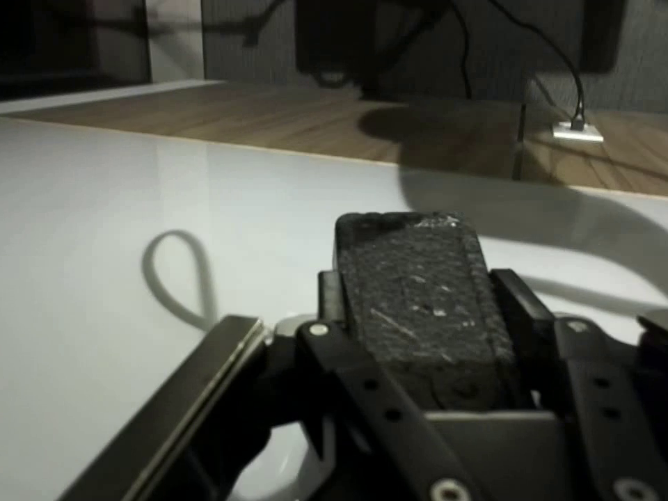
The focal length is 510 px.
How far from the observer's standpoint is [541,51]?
1.335m

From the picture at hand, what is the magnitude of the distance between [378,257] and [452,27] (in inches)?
55.21

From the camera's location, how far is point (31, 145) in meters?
0.718

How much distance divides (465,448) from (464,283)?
0.258ft

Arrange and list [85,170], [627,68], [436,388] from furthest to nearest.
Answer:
1. [627,68]
2. [85,170]
3. [436,388]

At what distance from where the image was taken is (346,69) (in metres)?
1.528

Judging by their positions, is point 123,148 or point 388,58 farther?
point 388,58

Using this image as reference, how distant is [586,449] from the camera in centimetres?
7.8

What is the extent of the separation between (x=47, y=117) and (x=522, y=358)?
0.988m

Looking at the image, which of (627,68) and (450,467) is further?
(627,68)

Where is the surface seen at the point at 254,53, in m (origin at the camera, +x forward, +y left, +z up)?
(1.588, 0.248, 0.613)

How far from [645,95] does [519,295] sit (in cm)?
143.7

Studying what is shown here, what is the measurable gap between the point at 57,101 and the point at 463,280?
115.9 centimetres

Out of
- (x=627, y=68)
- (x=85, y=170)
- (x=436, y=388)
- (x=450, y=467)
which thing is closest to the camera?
(x=450, y=467)

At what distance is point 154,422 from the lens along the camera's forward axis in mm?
91

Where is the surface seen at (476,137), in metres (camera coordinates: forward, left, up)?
(0.927, -0.259, 0.205)

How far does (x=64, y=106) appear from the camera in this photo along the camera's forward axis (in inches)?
40.56

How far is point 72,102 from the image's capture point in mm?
1076

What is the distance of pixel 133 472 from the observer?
80mm

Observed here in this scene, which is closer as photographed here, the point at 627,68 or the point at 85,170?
the point at 85,170

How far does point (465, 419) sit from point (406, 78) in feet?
4.906

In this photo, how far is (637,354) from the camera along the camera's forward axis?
12.3cm

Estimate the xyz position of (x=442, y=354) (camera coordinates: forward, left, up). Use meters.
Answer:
(0.146, -0.031, -0.030)
